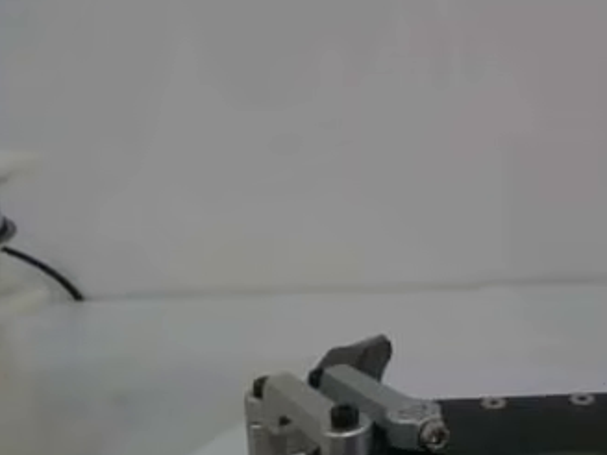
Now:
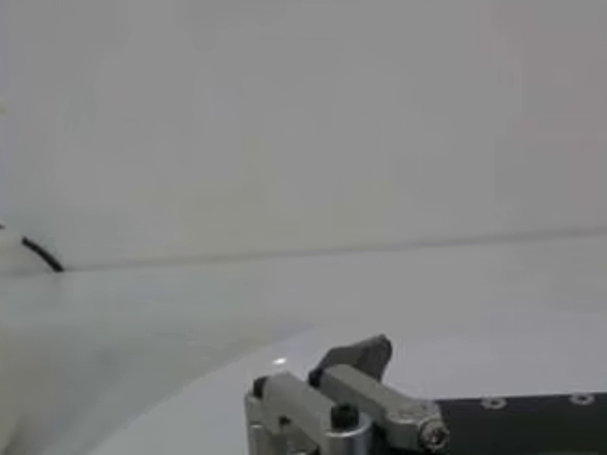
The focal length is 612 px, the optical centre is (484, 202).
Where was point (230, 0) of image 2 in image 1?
[260, 39]
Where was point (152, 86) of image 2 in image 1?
[180, 120]
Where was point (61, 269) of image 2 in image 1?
[81, 298]
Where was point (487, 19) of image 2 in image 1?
[515, 64]
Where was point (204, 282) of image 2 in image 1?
[223, 318]
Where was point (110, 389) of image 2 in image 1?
[127, 435]
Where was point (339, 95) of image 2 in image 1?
[364, 135]
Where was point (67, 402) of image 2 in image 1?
[84, 448]
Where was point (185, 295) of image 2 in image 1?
[204, 332]
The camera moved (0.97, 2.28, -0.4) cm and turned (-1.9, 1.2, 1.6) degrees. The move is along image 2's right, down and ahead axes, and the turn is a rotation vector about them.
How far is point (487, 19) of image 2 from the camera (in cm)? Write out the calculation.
In image 1: (515, 64)
Lens distortion: small
Without the rotation = (515, 64) rotated by (1.9, -1.2, -1.6) degrees = (498, 42)
Parallax in y = 42 - 19 = 23 px
Pixels from centre = 42 - 202 = -160 px
Depth = (focal length * move down - pixels from centre * move ahead) / parallax = (612 * 2.28 - (-160) * (-0.4)) / 23 = (1395.36 - 64) / 23 = 1331.36 / 23 = 57.9 cm
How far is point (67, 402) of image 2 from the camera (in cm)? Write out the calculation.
In image 1: (84, 448)
Lens distortion: too large to triangulate
Depth ≈ 38.8 cm
